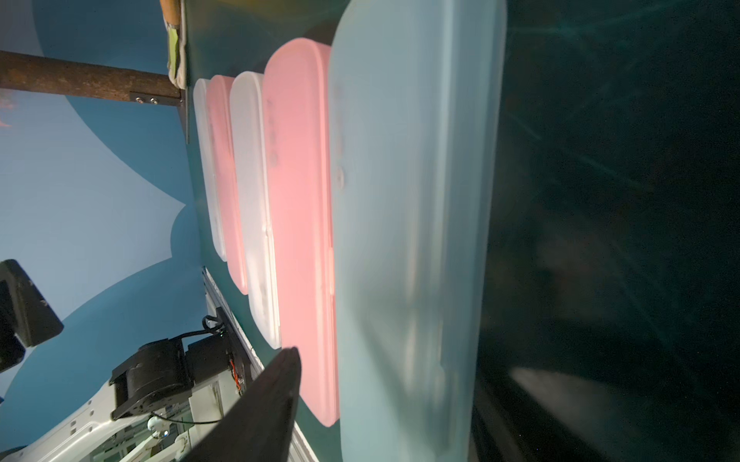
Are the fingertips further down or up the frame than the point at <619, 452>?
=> up
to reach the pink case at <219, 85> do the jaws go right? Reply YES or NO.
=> NO
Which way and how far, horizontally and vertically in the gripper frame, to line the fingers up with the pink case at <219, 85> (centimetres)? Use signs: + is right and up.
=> [-15.1, 8.2]
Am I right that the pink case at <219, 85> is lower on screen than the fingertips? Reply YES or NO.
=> NO
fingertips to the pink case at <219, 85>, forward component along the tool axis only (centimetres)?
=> 21.2
